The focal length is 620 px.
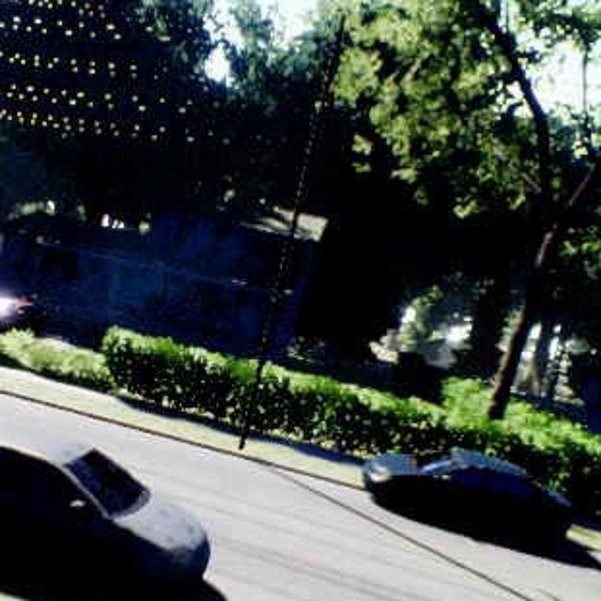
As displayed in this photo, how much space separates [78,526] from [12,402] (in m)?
10.3

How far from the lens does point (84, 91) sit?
50833 millimetres

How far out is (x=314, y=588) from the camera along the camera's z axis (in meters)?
9.67

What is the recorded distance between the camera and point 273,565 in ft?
33.2

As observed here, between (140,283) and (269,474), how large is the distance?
26659mm

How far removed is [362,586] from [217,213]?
32.7 metres

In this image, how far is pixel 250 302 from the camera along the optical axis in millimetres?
39722

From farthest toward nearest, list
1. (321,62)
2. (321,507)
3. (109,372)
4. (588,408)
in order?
(321,62) > (588,408) > (109,372) > (321,507)

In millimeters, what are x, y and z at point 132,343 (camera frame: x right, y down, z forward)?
(-5855, 1492, 20608)

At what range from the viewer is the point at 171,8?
61.4 m

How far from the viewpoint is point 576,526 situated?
1846 centimetres

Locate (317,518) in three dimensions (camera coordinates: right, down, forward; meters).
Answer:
(0.32, 4.77, 13.22)

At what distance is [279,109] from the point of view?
6471 centimetres

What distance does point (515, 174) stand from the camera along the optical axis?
23367mm

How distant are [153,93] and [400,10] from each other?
25979 mm

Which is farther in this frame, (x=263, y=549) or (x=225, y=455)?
(x=225, y=455)

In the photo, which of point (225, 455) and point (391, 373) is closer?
point (225, 455)

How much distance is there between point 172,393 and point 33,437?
40.1ft

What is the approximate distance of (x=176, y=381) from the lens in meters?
20.7

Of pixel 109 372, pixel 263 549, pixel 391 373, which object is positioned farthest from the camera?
pixel 391 373

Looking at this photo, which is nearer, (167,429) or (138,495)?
(138,495)

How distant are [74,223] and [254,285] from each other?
1738 centimetres

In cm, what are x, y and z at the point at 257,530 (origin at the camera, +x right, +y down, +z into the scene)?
(-85, 445, 1154)
